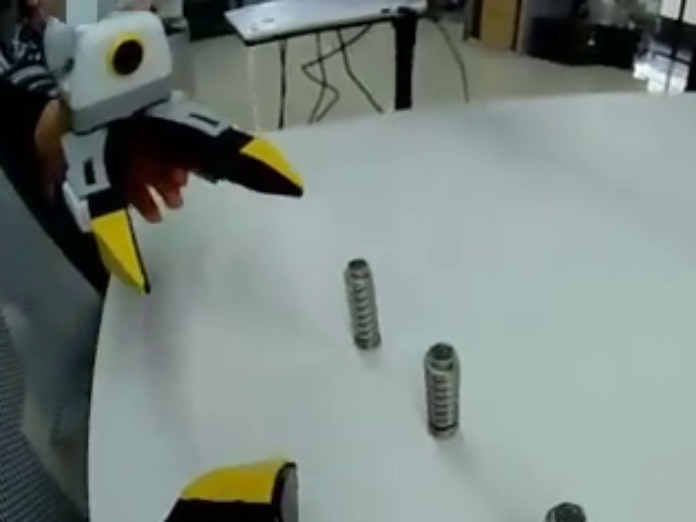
depth margin the surface at 356,184 over the surface at 146,202 = 14.5 centimeters
depth at the surface at 208,443 = 23.9 centimeters
the surface at 297,237 depth (from camera) = 40.1 centimeters
depth at the surface at 350,206 = 43.7 centimeters
depth to the surface at 551,7 = 400.1 centimeters
the surface at 683,368 depth from viewpoint = 22.9 centimeters
